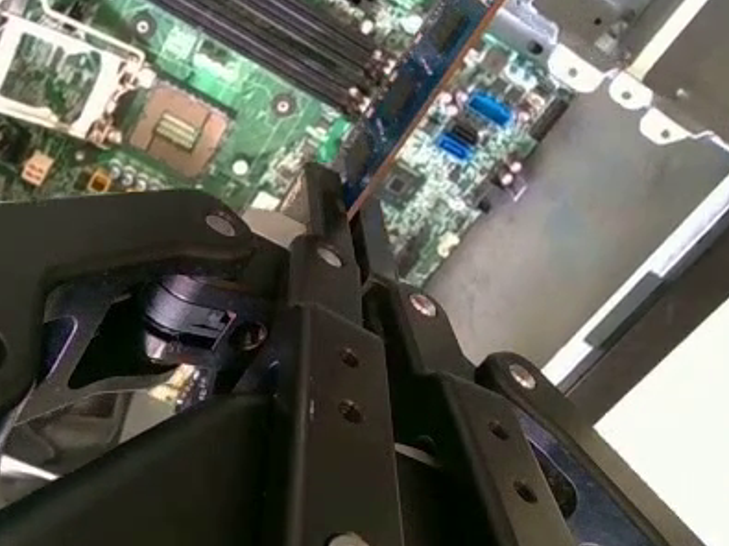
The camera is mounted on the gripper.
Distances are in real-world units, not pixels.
Prompt: What distance separates the point at column 34, row 126 from the point at column 482, row 297?
Response: 236 mm

Prompt: What depth does the camera see the point at column 10, row 209 at?
Response: 87 mm

Prompt: Nearer to camera: the point at column 298, row 262, or the point at column 482, row 297?
Response: the point at column 298, row 262

